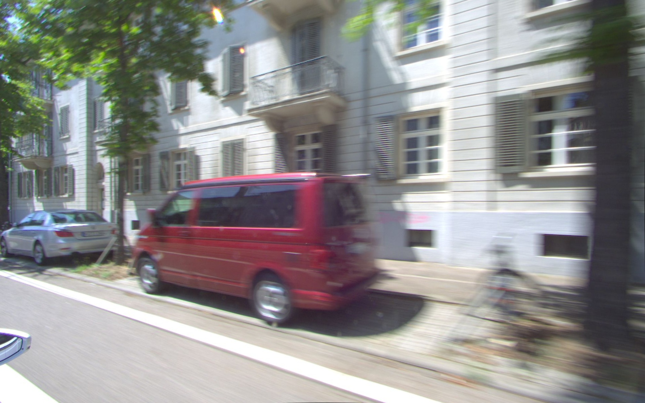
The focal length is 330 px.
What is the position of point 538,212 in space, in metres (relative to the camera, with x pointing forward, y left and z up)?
(7.04, -4.61, -0.10)

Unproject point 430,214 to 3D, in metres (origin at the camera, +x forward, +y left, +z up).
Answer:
(8.44, -2.75, -0.18)

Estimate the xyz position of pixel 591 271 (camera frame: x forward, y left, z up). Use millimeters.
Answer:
(3290, -2675, -609)

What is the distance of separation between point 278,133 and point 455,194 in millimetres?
5949

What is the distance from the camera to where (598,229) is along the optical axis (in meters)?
3.26

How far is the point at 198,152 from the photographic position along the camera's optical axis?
1338cm

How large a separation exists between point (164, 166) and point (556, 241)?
46.9 feet

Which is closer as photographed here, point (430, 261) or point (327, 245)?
point (327, 245)

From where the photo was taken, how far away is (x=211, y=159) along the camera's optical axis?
42.5 ft

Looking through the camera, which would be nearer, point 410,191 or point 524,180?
point 524,180

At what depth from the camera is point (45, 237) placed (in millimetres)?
8668

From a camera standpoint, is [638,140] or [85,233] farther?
[85,233]

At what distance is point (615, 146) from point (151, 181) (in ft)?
52.7

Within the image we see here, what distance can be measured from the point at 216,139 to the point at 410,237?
8283mm

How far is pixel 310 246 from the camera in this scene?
13.1ft

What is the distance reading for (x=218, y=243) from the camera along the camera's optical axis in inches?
192

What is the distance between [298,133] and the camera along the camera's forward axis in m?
10.8

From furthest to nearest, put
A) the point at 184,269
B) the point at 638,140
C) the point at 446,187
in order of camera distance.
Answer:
the point at 446,187 → the point at 184,269 → the point at 638,140

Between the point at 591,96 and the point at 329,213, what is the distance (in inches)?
117

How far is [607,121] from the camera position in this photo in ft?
10.5

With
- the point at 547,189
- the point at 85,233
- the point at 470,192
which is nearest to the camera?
the point at 547,189

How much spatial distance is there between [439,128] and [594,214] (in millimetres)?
6146

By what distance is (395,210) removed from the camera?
898 centimetres
